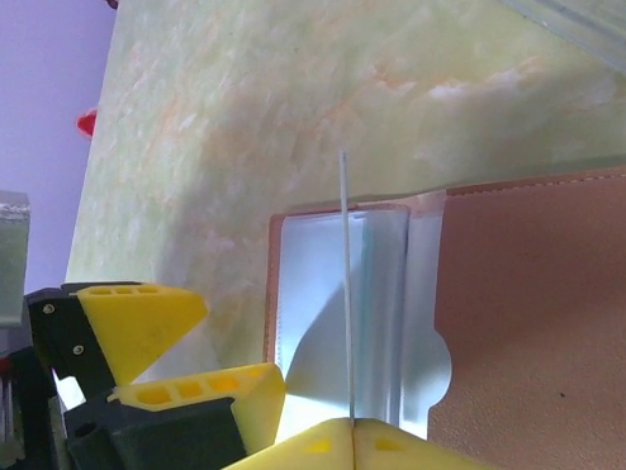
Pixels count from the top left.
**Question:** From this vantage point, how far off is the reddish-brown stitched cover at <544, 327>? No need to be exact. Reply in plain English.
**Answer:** 5 inches or so.

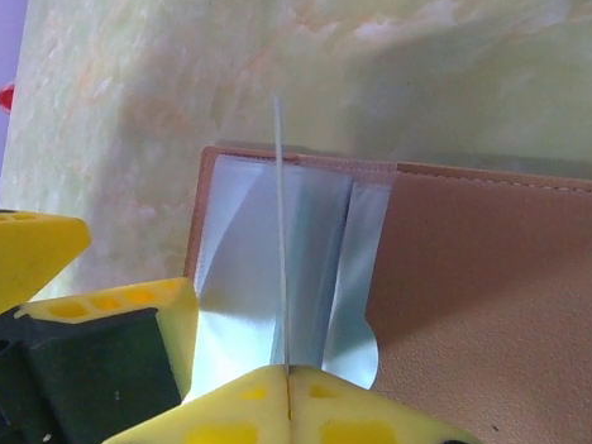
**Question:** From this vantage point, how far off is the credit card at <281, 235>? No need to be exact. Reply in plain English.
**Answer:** 6 inches or so.

